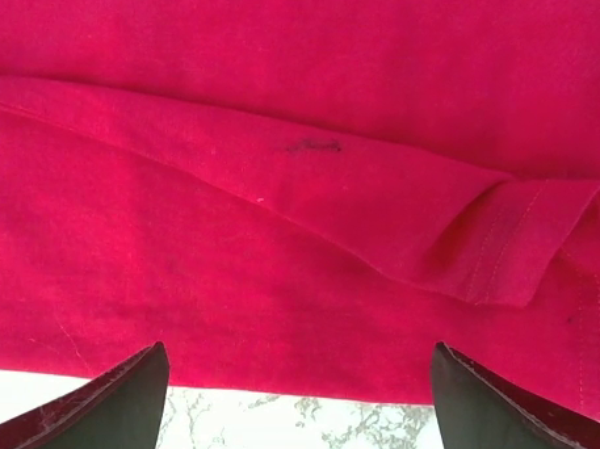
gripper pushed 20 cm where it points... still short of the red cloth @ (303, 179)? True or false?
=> False
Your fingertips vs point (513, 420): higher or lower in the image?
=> Higher
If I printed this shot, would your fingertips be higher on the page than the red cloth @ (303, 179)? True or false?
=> False
